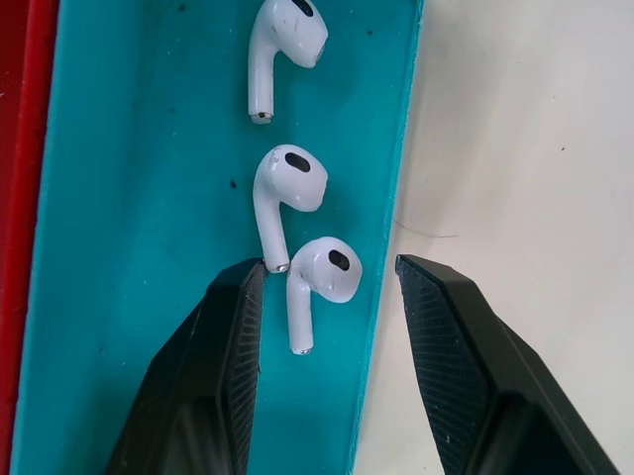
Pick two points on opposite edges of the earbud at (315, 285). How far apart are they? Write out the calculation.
Physical span ≈ 2.9 cm
Edge pixels: (288, 321), (347, 245)
Apparent span = √((347 - 288)² + (321 - 245)²) = 96 px
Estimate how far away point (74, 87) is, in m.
0.075
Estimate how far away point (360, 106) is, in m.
0.119
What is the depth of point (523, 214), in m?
0.135
